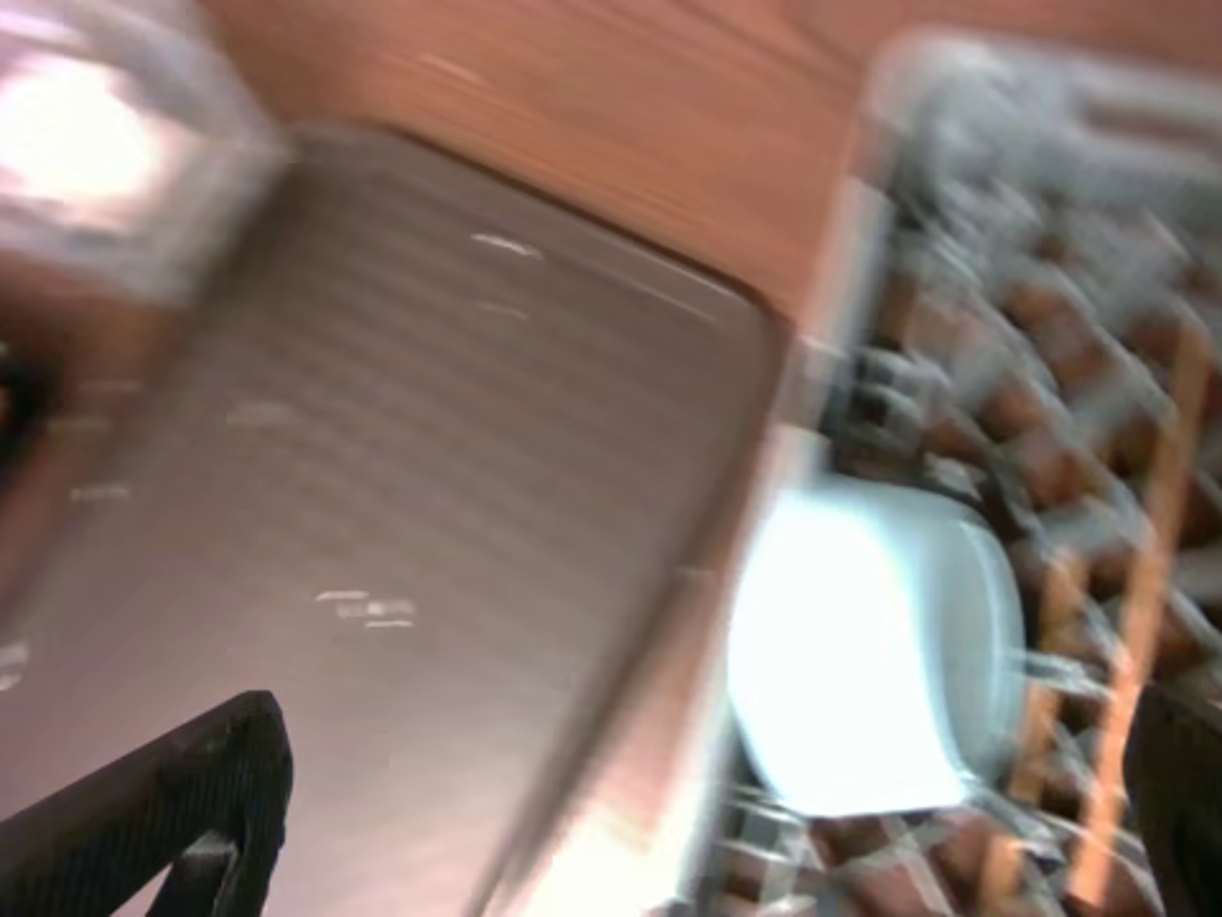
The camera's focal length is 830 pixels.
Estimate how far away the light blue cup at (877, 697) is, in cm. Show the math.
Real size: about 10.4 cm
Endpoints: (877, 485), (877, 813)
Size in the image = 813 - 485 = 328 px
Distance from the camera = focal length * real size / size in the image = 830 * 10.4 / 328 = 26.3 cm
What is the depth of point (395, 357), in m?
0.41
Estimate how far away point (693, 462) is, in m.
0.38
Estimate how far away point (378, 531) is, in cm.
39.2
